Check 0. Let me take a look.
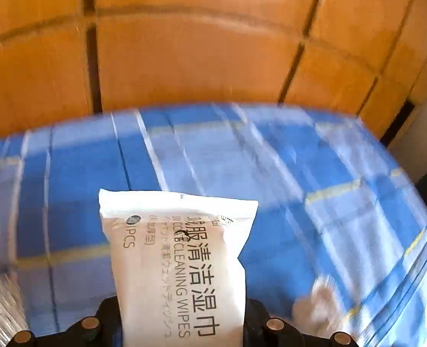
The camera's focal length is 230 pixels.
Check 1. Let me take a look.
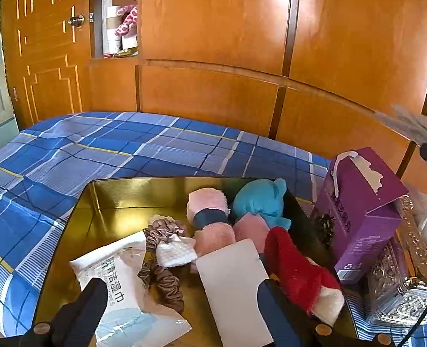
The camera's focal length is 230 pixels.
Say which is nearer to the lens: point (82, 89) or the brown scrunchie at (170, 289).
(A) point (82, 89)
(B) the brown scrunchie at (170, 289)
B
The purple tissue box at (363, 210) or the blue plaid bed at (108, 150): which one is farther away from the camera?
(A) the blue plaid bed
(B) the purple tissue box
A
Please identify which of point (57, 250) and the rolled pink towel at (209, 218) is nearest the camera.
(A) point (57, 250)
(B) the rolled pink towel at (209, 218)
A
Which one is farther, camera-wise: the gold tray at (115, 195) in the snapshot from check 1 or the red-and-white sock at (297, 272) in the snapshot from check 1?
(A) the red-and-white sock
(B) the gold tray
B
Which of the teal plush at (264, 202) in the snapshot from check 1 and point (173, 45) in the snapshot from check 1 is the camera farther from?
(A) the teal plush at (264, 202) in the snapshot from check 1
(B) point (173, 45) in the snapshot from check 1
B
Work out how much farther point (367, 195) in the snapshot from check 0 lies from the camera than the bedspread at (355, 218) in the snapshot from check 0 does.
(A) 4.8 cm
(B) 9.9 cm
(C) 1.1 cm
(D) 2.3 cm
A
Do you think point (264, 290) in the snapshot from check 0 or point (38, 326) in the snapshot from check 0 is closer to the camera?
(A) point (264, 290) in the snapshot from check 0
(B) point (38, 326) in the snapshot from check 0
B
